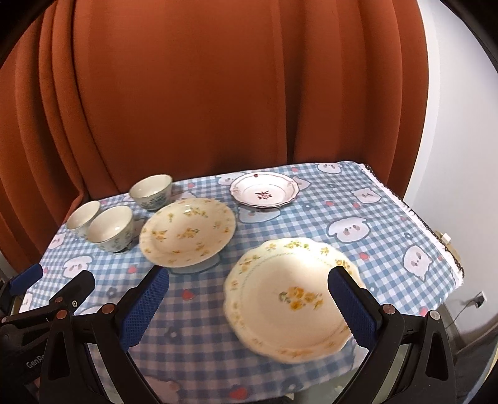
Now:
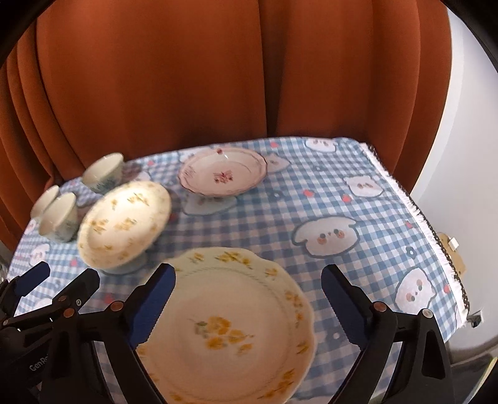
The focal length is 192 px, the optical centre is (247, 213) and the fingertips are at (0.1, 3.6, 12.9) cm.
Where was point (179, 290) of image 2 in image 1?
[260, 272]
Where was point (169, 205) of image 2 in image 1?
[232, 214]
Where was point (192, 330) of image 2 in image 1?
[277, 299]
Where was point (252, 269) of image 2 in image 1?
[311, 250]
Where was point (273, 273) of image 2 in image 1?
[325, 251]
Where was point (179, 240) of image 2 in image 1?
[243, 241]
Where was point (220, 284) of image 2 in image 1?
[289, 264]
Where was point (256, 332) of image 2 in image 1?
[323, 291]
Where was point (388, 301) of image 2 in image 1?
[399, 267]
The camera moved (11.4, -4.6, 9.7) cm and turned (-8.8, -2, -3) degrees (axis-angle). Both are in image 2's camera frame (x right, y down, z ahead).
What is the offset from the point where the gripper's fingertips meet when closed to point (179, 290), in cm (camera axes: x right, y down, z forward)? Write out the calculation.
Match in image 1: (260, 272)
Lens distortion: too large to triangulate
Depth by eye ≈ 21.8 cm
Right of the camera ≈ -8.7 cm
Down from the camera ≈ 9.7 cm
From the fingertips = (right, down, depth) − fingertips = (-8.7, 9.7, 21.8) − (0.1, 3.6, 12.9) = (-8.8, 6.1, 8.9) cm
Is that point where the fingertips would close? no
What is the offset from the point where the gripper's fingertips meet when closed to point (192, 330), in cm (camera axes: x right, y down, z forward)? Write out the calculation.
Match in image 1: (277, 299)
Lens distortion: too large to triangulate
Depth by eye ≈ 18.9 cm
Right of the camera ≈ -6.5 cm
Down from the camera ≈ 13.8 cm
From the fingertips = (right, down, depth) − fingertips = (-6.5, 13.8, 18.9) − (0.1, 3.6, 12.9) = (-6.6, 10.2, 6.0) cm
Is that point where the fingertips would close? no
